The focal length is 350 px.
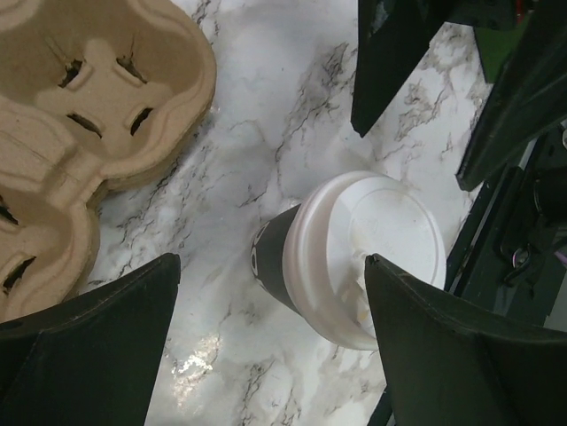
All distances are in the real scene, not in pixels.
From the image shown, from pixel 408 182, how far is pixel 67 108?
27.9 centimetres

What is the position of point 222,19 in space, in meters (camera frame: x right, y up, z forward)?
(-0.050, 0.155, 0.272)

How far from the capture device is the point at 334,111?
0.305m

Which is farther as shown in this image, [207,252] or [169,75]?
[207,252]

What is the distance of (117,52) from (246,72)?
0.098 meters

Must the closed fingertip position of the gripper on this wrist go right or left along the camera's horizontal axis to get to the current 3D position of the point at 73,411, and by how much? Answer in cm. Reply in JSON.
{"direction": "left", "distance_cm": 4.1}

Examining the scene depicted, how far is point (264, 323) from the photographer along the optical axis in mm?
264

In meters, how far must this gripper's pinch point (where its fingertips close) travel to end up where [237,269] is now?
0.116

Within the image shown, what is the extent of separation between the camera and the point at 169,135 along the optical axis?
0.177 m

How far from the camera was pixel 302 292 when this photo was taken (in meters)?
0.153

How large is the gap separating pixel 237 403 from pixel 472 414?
0.720 feet

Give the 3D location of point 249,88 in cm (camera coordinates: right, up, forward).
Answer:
(-2.9, 10.2, 27.6)

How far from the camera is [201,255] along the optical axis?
250 millimetres

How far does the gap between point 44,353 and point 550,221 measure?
468 mm

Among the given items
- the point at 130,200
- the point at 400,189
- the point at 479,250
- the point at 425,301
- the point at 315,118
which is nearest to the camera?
the point at 425,301

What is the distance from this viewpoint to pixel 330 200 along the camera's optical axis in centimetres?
15.8

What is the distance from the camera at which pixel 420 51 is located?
0.188 metres

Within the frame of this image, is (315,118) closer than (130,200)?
No

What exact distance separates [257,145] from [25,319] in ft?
0.703

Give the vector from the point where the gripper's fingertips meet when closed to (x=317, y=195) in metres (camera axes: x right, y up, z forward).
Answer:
(0.021, 0.029, 0.011)

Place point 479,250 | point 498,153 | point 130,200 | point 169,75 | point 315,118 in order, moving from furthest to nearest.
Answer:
point 479,250 > point 315,118 > point 130,200 > point 169,75 > point 498,153

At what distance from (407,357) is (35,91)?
22.4cm

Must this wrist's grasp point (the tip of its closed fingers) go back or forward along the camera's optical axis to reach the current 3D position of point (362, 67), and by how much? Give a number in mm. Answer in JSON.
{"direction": "forward", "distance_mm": 24}

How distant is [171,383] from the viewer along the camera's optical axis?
235mm

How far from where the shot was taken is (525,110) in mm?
132

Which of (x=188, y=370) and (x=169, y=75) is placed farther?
(x=188, y=370)

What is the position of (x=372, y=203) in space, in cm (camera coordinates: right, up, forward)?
(4.1, 0.6, 16.6)
